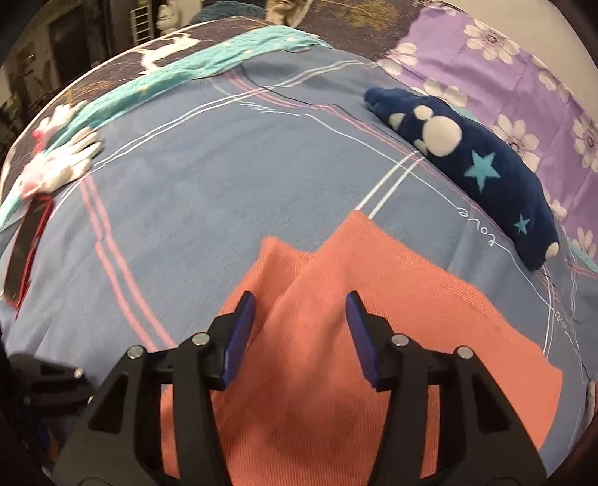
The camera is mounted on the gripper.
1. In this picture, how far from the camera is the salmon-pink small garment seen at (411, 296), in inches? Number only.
6.0
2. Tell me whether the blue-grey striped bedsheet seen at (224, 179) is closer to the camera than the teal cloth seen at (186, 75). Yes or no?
Yes.
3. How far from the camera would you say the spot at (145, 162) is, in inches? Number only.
8.6
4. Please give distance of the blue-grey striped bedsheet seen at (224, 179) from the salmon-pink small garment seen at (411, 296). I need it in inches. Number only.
7.4
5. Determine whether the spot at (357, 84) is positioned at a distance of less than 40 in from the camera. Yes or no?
Yes.
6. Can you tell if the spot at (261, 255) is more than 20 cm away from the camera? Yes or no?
No.
